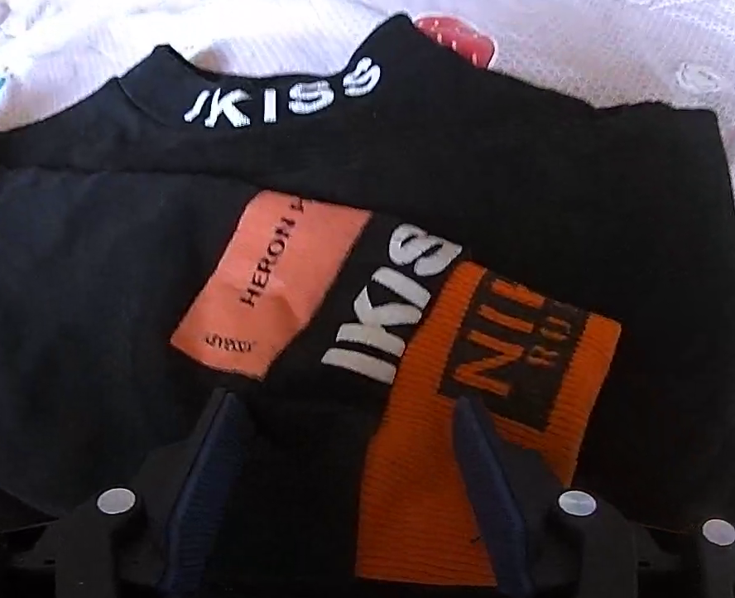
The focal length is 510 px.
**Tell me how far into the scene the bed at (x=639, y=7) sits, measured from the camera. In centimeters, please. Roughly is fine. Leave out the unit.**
24

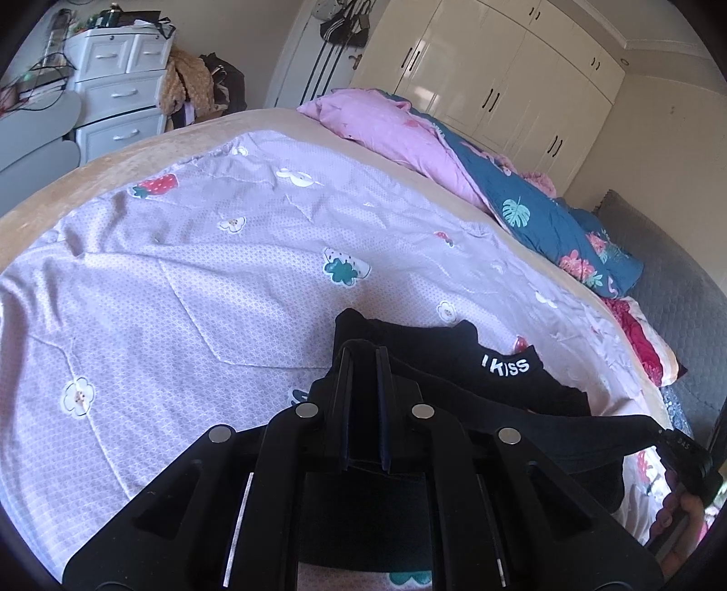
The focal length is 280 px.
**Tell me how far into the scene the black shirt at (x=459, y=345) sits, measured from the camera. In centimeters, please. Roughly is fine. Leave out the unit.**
30

